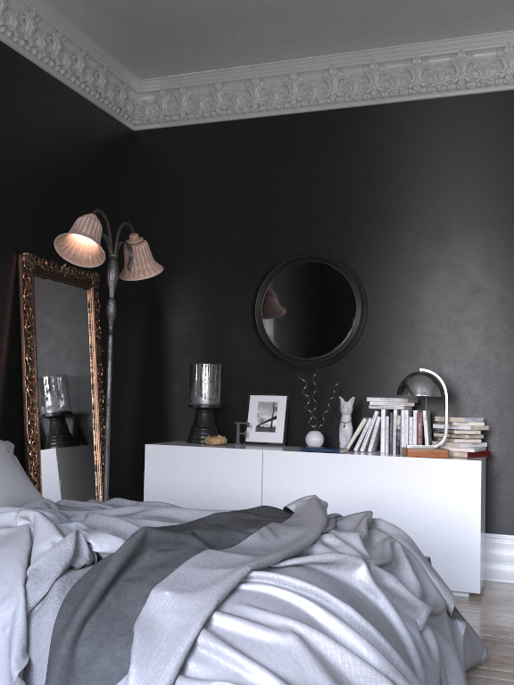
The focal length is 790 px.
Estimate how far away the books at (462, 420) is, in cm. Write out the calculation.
Endpoints: (434, 420), (484, 421)
True size ≈ 34.7 cm
Size in pixels = √((484 − 434)² + (421 − 420)²) = 50 px
Depth = focal length × true size / size in pixels = 790 × 34.7 / 50 = 548.3 cm
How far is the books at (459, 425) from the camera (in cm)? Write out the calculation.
Endpoints: (433, 426), (484, 424)
True size ≈ 35.8 cm
Size in pixels = √((484 − 433)² + (426 − 424)²) = 51 px
Depth = focal length × true size / size in pixels = 790 × 35.8 / 51 = 554.5 cm
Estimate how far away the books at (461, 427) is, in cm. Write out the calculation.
Endpoints: (433, 426), (489, 427)
True size ≈ 39.1 cm
Size in pixels = √((489 − 433)² + (427 − 426)²) = 56 px
Depth = focal length × true size / size in pixels = 790 × 39.1 / 56 = 551.6 cm
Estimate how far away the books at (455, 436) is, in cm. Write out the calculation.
Endpoints: (433, 435), (484, 436)
True size ≈ 35.2 cm
Size in pixels = √((484 − 433)² + (436 − 435)²) = 51 px
Depth = focal length × true size / size in pixels = 790 × 35.2 / 51 = 545.3 cm
